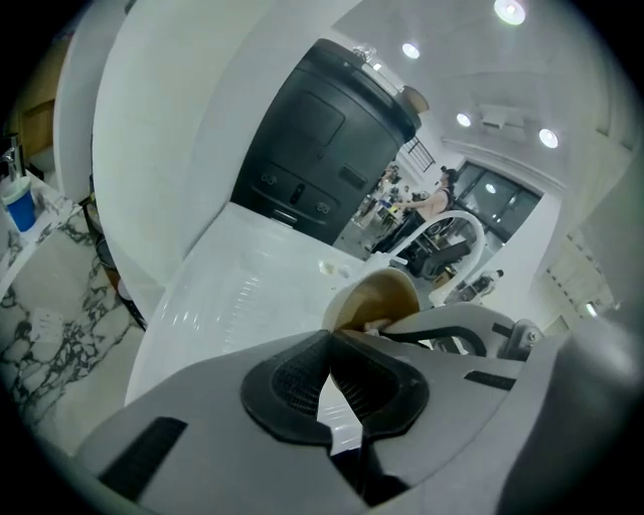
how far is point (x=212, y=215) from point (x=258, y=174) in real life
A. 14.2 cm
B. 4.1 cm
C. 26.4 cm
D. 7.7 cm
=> C
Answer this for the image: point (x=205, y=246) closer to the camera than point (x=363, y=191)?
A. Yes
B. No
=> A
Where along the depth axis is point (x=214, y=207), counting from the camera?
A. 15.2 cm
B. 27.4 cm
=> B
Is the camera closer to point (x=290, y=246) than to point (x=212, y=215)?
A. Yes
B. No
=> B
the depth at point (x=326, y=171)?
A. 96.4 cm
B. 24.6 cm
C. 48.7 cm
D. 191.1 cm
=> C
